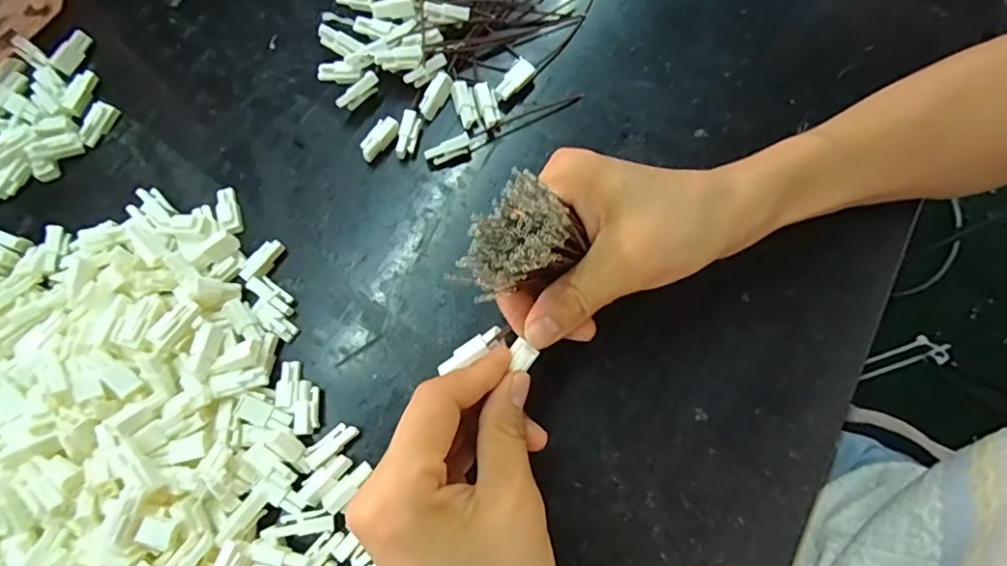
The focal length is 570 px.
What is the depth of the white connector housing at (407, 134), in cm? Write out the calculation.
Edge pixels: (415, 110), (401, 160)
Actual size ~ 2.8 cm
Size in the image = sqrt((415 - 401)**2 + (160 - 110)**2) = 52 px
Distance from the camera = focal length * actual size / size in the image = 570 * 2.8 / 52 = 30.7 cm
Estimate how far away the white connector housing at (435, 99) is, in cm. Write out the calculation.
Edge pixels: (447, 73), (423, 119)
Actual size ~ 2.9 cm
Size in the image = sqrt((447 - 423)**2 + (119 - 73)**2) = 52 px
Distance from the camera = focal length * actual size / size in the image = 570 * 2.9 / 52 = 31.8 cm
